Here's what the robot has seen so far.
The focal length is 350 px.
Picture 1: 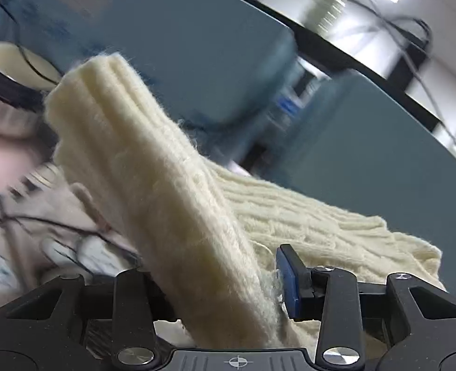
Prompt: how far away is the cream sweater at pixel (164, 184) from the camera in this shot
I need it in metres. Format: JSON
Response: {"value_m": 0.094}

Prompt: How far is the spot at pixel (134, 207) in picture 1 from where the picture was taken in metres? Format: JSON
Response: {"value_m": 0.095}

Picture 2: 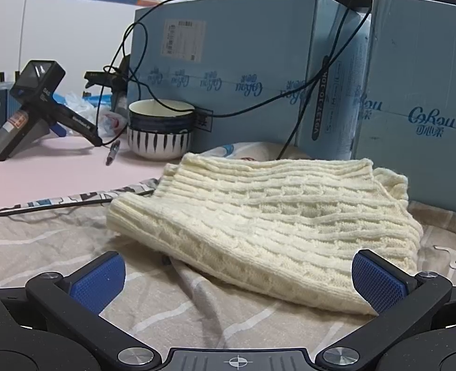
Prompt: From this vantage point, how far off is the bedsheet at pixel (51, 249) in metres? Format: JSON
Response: {"value_m": 0.245}

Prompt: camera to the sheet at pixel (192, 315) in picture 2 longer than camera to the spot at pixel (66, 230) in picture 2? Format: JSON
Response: {"value": false}

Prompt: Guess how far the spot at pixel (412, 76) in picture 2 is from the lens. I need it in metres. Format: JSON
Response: {"value_m": 0.329}

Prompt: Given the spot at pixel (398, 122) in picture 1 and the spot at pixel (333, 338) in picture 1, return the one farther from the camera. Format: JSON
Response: {"value": "spot at pixel (398, 122) in picture 1"}

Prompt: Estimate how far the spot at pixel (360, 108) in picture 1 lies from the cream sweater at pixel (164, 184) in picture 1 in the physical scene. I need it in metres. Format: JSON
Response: {"value_m": 0.271}

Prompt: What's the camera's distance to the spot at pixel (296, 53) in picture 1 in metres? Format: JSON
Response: {"value_m": 0.374}

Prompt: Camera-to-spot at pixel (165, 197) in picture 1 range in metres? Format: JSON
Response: {"value_m": 0.093}

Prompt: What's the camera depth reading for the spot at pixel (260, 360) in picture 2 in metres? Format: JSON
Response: {"value_m": 0.061}

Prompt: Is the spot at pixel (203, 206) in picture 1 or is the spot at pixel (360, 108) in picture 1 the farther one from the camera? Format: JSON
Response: {"value": "spot at pixel (360, 108) in picture 1"}

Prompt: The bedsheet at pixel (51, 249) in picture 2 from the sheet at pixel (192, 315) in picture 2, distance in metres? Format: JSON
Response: {"value_m": 0.125}

